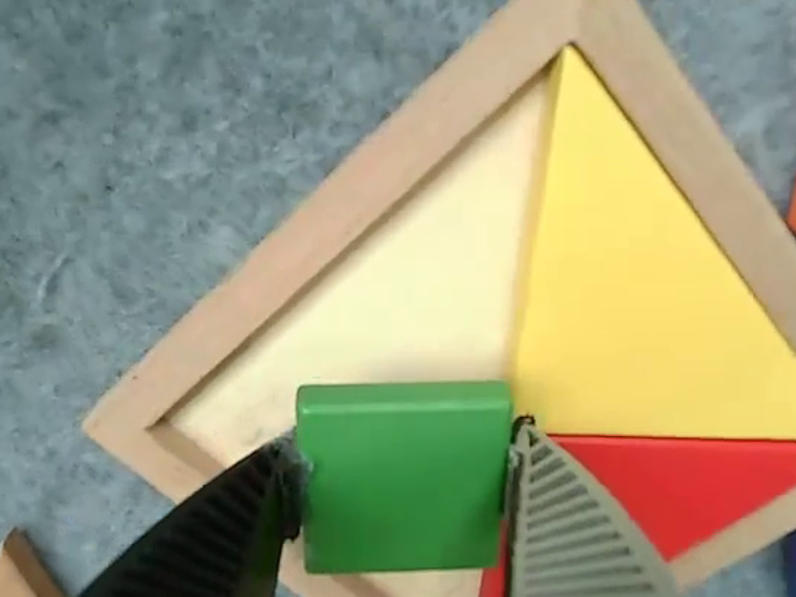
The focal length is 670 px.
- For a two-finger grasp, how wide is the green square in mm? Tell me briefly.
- The green square: about 35 mm.
